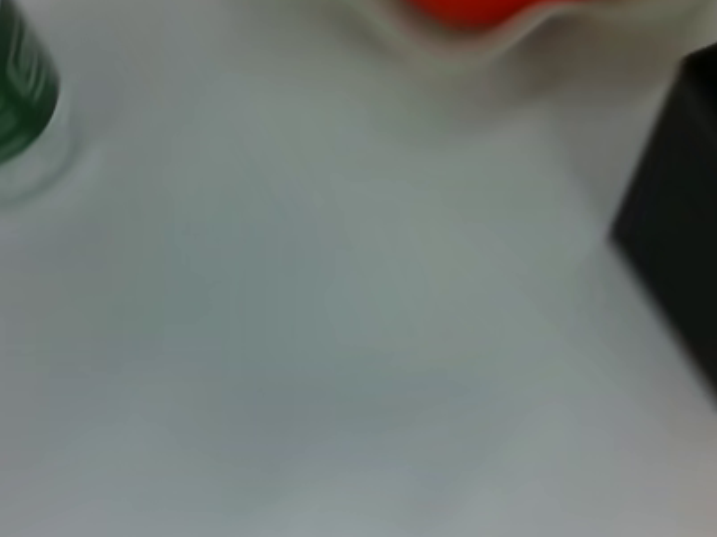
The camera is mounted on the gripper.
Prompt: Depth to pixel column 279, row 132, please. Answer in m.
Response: roughly 0.392 metres

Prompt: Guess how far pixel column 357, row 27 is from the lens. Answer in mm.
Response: roughly 407 millimetres

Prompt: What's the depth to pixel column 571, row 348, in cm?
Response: roughly 35.3 centimetres

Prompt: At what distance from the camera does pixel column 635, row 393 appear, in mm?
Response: roughly 346 millimetres

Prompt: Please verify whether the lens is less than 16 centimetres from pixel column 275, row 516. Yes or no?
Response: no

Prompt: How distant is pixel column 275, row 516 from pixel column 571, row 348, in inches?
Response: roughly 4.3 inches

